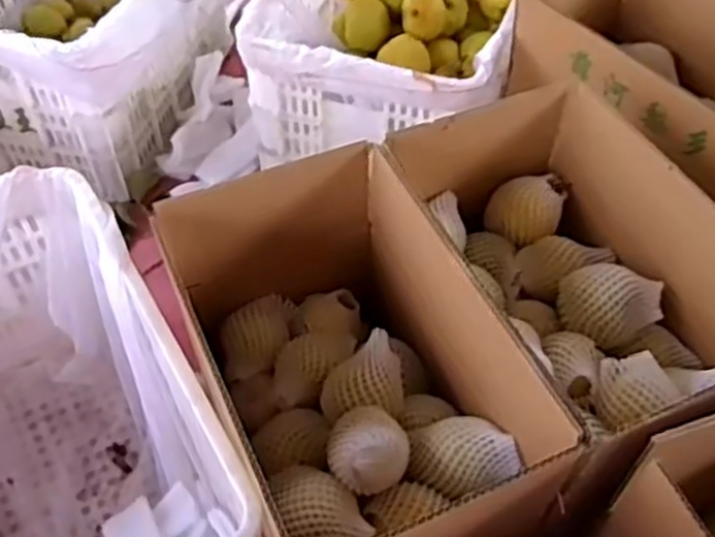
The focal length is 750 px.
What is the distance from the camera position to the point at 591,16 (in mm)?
1254

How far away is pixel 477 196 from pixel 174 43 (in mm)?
637

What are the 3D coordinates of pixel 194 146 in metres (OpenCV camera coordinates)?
(-0.273, -0.200, 1.292)

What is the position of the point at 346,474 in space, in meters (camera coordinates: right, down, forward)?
(-0.011, 0.192, 0.683)

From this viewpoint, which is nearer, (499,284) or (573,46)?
(499,284)

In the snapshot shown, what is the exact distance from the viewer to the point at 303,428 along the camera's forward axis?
787 millimetres

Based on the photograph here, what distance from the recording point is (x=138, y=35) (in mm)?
1167

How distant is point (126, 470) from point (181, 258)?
0.342 meters

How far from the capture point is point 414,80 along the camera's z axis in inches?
39.76

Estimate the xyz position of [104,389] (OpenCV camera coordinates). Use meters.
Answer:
(-0.339, 0.164, 0.999)

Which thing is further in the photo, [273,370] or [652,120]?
[652,120]

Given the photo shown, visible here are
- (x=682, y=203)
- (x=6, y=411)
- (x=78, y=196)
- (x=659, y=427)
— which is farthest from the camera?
(x=6, y=411)

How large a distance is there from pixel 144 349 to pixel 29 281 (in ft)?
0.836

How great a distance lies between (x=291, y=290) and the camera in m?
0.911

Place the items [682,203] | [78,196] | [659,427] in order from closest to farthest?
[659,427] → [682,203] → [78,196]

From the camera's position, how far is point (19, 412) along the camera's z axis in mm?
981

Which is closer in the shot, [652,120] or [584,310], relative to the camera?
[584,310]

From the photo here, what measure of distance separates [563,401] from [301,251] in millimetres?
396

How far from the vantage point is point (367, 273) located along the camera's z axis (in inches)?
36.63

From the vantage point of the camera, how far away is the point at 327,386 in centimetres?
78.2

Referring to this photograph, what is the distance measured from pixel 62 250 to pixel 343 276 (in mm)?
333

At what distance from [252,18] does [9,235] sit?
464 millimetres

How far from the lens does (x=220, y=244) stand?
77.5 centimetres
